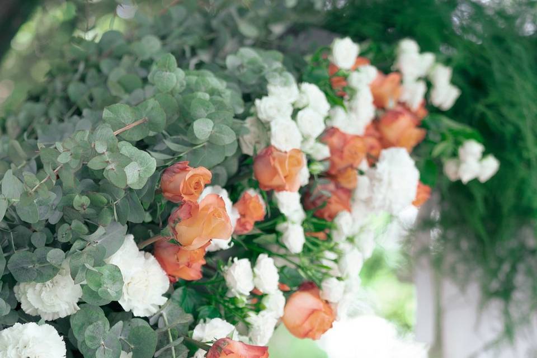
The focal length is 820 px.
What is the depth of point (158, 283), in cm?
76.7
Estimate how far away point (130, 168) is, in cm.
71.4
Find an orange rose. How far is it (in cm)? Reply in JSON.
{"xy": [200, 222], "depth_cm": 71.1}
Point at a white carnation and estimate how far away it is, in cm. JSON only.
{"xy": [140, 279], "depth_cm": 75.2}
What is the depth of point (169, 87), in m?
0.824
